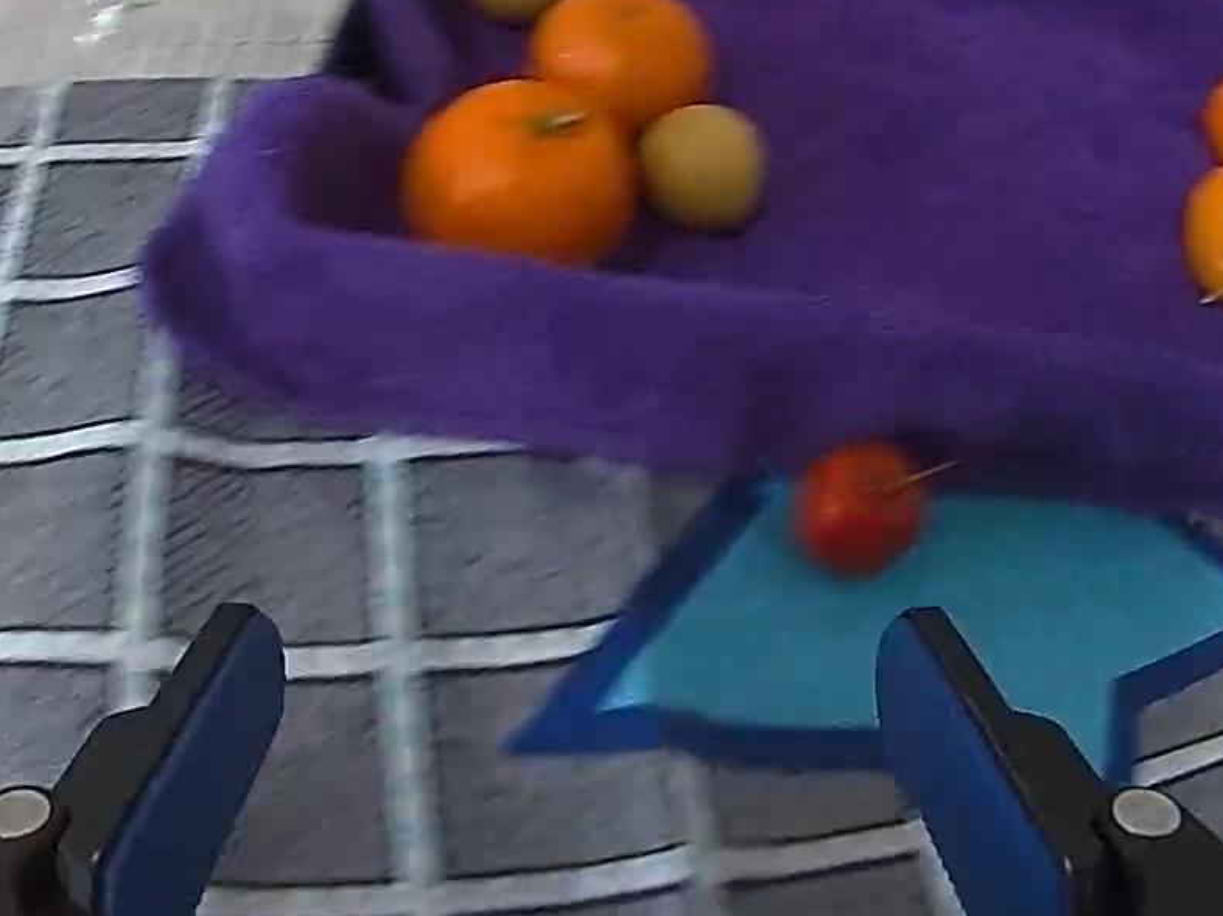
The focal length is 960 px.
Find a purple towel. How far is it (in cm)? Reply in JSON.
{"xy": [971, 90], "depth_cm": 25.9}
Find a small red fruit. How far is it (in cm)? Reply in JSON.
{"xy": [859, 498], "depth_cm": 15.4}
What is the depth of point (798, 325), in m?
0.150
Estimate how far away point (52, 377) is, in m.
0.162
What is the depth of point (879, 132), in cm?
23.7
